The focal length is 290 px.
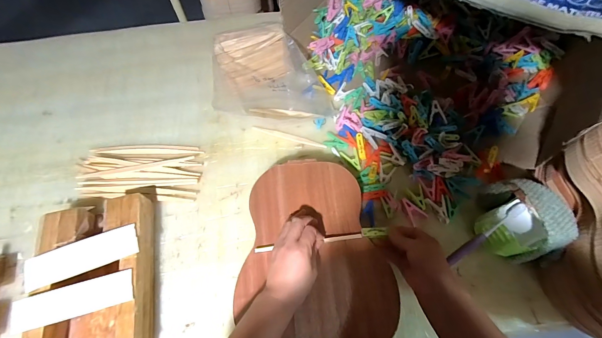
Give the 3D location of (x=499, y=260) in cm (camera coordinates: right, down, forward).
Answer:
(34.1, 15.8, 49.4)

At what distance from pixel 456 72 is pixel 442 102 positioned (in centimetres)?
13.5

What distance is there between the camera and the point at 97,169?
0.604 metres

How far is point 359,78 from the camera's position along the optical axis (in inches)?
27.56

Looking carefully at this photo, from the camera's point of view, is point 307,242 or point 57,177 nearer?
point 307,242

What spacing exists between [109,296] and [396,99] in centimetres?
75.8

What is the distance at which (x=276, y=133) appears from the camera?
644mm

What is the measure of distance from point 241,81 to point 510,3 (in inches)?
20.38

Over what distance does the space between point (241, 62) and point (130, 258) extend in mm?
465

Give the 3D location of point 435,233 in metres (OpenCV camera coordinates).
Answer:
(0.251, 0.120, 0.534)

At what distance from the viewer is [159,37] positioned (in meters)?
0.814

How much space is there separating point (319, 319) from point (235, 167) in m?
0.338

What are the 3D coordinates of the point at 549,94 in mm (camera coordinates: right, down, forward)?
(556, -166, 642)

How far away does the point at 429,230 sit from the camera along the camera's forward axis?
0.536m

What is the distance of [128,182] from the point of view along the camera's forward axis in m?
0.590

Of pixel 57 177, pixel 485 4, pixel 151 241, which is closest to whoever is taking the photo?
pixel 485 4

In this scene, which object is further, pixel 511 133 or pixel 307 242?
pixel 511 133

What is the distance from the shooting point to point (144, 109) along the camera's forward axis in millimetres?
680

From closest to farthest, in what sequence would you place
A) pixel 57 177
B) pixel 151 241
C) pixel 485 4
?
pixel 485 4, pixel 151 241, pixel 57 177

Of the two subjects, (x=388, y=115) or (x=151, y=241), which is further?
(x=388, y=115)

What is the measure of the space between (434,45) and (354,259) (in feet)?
1.919

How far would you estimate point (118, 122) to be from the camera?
657 millimetres

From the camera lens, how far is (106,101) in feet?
2.263
